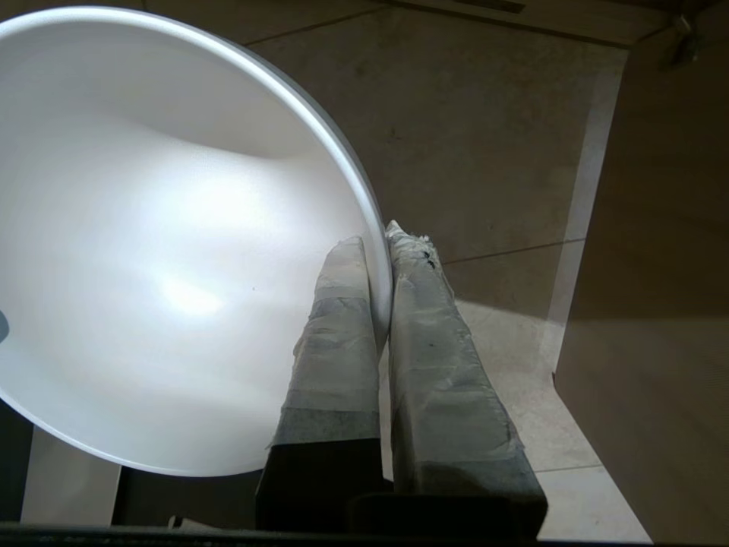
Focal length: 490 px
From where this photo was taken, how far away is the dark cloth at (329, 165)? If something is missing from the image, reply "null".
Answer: null
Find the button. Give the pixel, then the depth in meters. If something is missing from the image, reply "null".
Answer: null
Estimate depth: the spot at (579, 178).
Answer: 0.677 metres
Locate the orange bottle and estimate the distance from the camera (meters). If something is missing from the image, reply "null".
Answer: null
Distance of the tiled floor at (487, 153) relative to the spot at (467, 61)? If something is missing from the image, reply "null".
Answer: 0.122 metres
